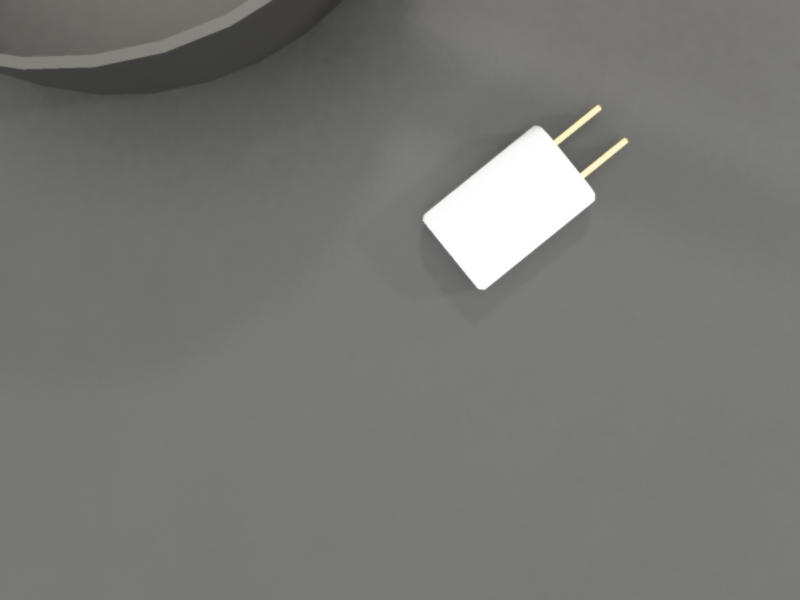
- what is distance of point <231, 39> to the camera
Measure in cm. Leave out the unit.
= 47.6
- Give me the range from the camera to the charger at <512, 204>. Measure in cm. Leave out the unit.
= 54.6
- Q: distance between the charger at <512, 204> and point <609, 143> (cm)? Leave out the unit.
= 4.1
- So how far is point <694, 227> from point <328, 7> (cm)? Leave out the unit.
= 13.0
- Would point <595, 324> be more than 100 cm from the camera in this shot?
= No.
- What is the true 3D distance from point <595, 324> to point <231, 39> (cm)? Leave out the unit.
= 15.6
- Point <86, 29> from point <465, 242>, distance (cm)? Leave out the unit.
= 13.2
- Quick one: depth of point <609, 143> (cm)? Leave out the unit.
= 56.3
